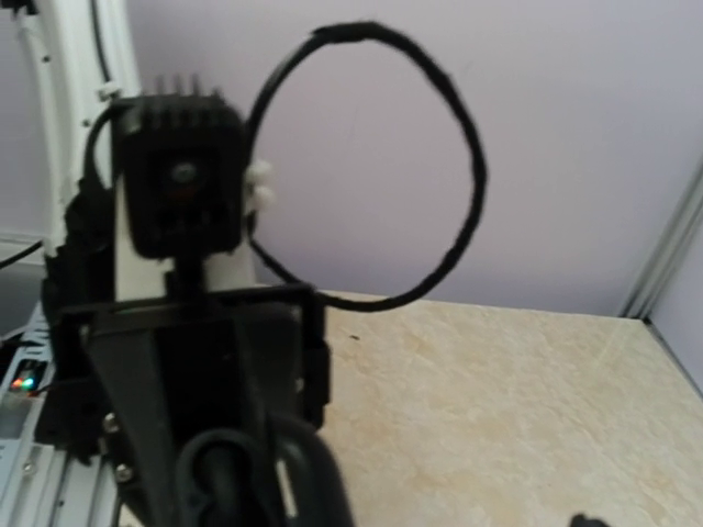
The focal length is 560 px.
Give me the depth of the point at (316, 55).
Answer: roughly 23.4 in
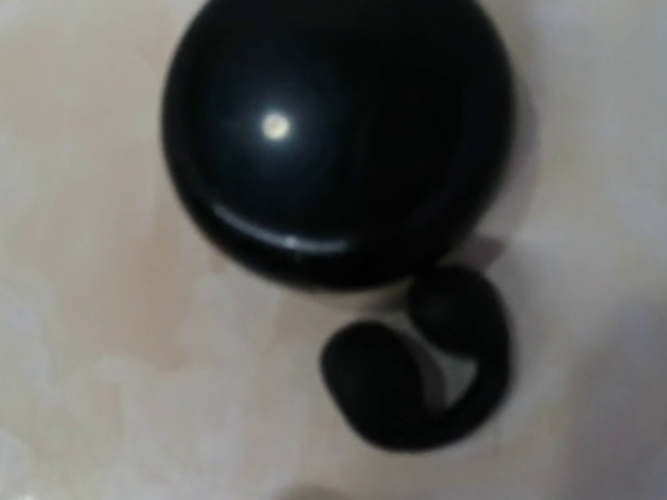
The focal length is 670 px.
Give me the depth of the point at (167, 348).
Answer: roughly 4.3 in
